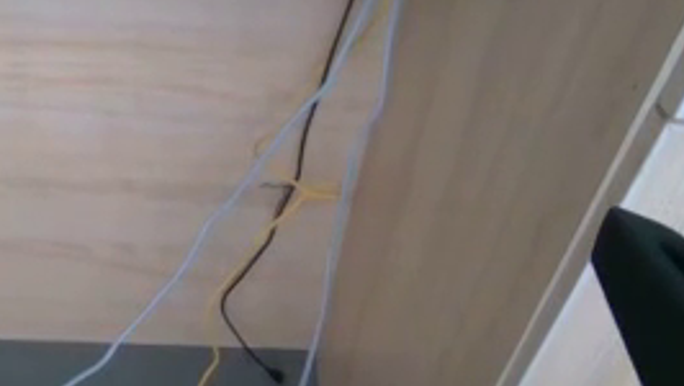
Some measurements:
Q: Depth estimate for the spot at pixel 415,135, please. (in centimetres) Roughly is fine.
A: I'd say 83 cm.
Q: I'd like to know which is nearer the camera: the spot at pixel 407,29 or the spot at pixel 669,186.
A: The spot at pixel 669,186 is closest.
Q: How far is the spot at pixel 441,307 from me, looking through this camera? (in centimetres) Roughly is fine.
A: Depth: 72 cm.
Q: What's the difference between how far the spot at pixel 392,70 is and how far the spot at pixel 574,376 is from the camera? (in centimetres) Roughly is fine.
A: Roughly 35 cm farther from the camera.
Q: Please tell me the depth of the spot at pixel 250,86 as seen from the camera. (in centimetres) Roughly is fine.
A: Looks like 95 cm.
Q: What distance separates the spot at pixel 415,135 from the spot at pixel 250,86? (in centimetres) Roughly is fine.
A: Looks like 22 cm.
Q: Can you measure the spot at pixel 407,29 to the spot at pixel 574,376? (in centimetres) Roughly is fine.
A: Close to 42 cm.
